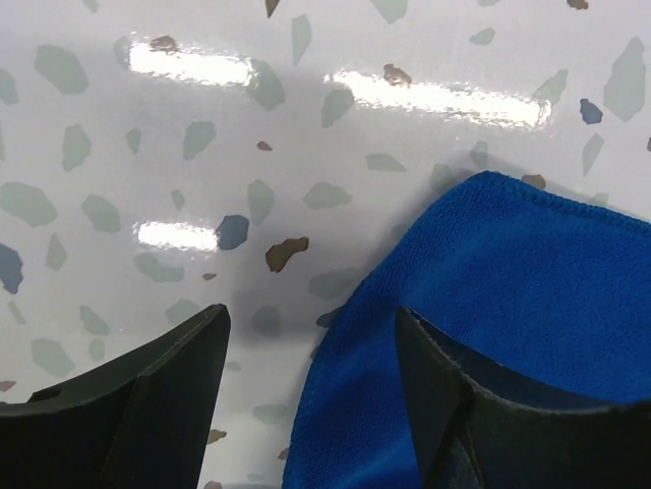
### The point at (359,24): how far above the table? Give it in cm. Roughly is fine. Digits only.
0

